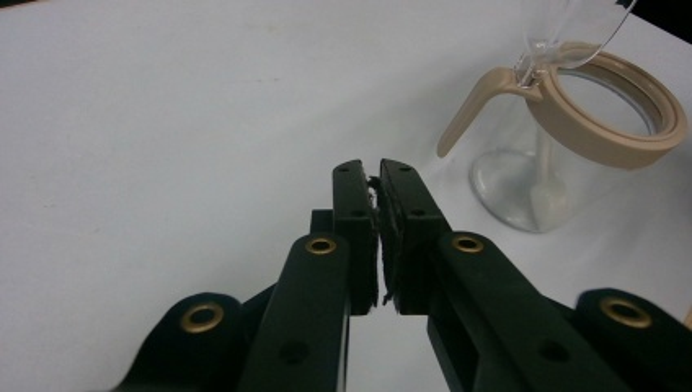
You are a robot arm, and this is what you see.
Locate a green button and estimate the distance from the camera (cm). There isn't a green button in this view.
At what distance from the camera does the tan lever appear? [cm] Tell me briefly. The distance from the camera to the tan lever is 20.8 cm.
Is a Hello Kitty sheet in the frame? No
